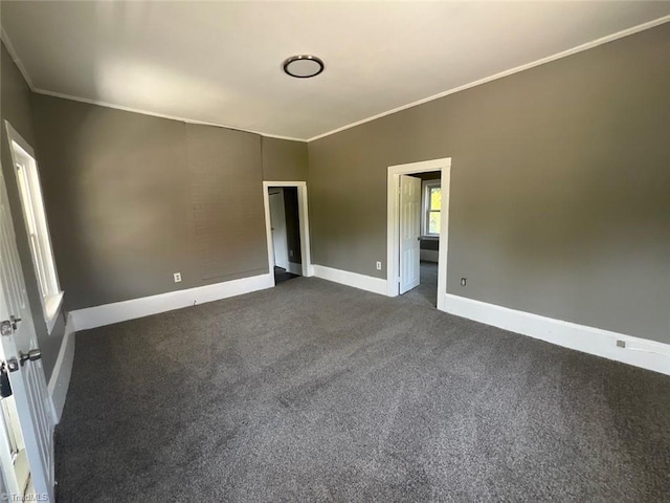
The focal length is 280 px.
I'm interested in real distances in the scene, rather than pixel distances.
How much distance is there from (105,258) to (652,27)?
566 cm

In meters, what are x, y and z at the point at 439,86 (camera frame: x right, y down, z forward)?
(1.15, -1.81, 3.08)

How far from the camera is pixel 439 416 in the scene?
188 centimetres

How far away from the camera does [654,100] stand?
212 cm

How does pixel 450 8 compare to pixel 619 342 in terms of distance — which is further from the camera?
pixel 619 342

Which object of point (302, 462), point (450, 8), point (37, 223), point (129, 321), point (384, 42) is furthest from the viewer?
point (129, 321)

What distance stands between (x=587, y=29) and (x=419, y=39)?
127 centimetres

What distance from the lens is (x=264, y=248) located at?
488 cm

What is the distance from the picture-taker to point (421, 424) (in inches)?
71.3

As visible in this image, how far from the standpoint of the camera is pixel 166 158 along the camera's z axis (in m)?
3.83

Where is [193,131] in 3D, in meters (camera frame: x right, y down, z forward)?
(-2.03, -1.72, 4.02)

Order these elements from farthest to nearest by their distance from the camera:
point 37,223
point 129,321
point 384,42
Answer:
point 129,321
point 37,223
point 384,42

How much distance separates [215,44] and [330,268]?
149 inches

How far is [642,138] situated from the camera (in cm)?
219

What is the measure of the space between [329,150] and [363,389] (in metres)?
3.96

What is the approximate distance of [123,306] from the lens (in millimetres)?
3625

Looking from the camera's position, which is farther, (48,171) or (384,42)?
(48,171)

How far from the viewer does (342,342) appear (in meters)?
2.95

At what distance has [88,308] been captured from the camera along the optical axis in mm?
3404

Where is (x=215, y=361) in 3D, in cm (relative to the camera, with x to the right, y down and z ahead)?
(-113, 103, 265)

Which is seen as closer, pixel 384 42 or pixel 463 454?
pixel 463 454

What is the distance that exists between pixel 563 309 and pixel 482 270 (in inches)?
31.9

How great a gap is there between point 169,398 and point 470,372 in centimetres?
241
